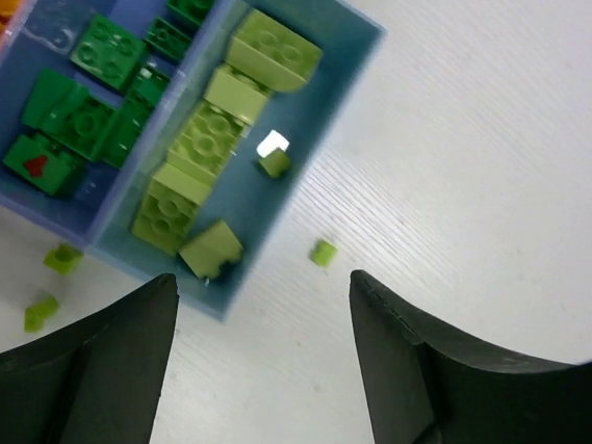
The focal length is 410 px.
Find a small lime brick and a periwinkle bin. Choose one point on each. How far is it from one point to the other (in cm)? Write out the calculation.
Small lime brick: pixel (63, 258), depth ≈ 24.9 cm
Periwinkle bin: pixel (309, 105), depth ≈ 26.9 cm
Gap in the image plane ≈ 18.1 cm
Depth gap = 26.9 − 24.9 = 2.0 cm
Straight-line distance = √(gap in the image plane² + depth gap²) = √(18.1² + 2.0²) = 18.2 cm
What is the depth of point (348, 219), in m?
0.282
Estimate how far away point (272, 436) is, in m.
0.288
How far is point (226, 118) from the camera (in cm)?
24.7
